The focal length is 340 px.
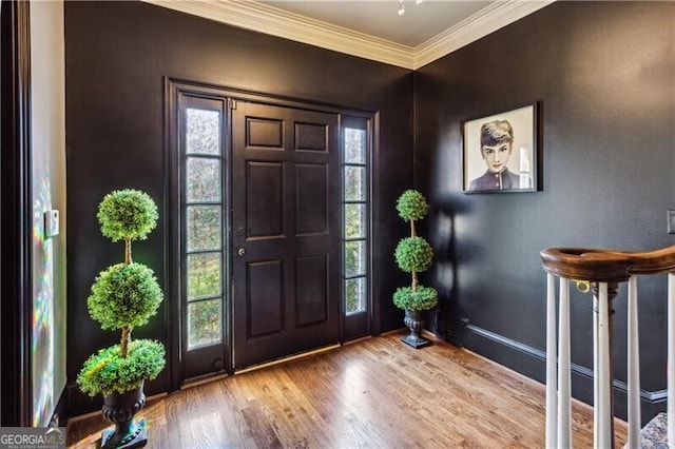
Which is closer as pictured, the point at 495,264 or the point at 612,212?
the point at 612,212

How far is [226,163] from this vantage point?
2.57 metres

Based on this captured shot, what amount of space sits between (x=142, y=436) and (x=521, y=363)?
2586 mm

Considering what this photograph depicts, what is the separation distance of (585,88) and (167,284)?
3.08m

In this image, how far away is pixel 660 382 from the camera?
1886 millimetres

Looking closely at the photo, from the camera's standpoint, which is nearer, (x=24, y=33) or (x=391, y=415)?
(x=24, y=33)

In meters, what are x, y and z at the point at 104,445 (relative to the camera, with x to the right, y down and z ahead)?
(-1.27, 1.21, 1.85)

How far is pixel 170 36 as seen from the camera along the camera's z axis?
2.38m

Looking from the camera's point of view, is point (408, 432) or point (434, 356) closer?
point (408, 432)

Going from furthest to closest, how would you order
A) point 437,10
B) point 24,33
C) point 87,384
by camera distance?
point 437,10
point 87,384
point 24,33

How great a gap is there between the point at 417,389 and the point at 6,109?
8.82 ft

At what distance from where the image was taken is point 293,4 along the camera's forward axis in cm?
263

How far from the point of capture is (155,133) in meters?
2.33

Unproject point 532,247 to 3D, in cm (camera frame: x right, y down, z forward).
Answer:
(145, 17, 252)

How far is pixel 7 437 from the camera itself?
1.31 metres

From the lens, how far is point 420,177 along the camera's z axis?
11.4 ft

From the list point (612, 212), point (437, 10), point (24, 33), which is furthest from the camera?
point (437, 10)

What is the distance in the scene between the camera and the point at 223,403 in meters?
2.25

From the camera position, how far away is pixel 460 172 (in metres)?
3.05

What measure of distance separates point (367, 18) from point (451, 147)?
1.32 metres

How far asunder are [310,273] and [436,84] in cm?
215

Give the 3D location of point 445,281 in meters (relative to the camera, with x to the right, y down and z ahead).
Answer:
(1.04, 0.55, 3.24)

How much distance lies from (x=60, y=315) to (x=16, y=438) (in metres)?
0.86
